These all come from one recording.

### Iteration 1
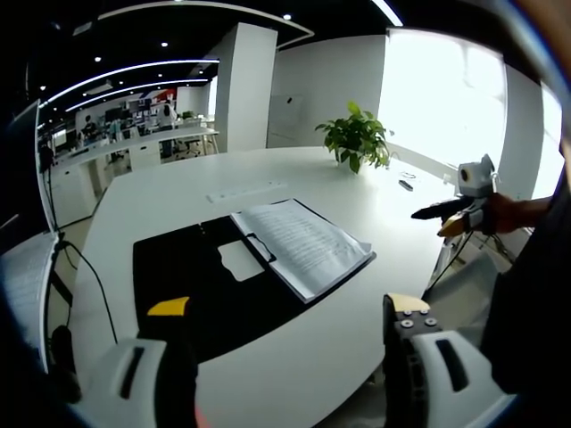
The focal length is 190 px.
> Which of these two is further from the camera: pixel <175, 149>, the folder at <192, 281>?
Pixel <175, 149>.

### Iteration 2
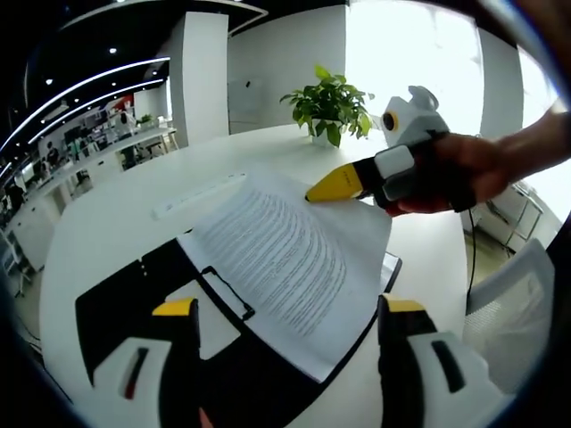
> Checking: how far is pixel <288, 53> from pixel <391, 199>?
307.4 centimetres.
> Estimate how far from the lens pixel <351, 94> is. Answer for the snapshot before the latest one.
226.2 centimetres.
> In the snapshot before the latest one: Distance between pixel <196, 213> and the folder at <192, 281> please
24.1 centimetres.
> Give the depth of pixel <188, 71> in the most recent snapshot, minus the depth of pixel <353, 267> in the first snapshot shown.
137.2 centimetres.
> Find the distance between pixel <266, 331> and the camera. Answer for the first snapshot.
23.4 centimetres.
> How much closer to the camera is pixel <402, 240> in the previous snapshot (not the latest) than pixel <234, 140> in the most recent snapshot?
44.0 centimetres.
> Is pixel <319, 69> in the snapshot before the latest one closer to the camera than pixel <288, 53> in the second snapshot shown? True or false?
False.
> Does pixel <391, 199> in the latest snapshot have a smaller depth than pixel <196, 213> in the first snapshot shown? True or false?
True.
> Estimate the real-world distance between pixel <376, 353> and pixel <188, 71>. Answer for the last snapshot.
299.4 centimetres.
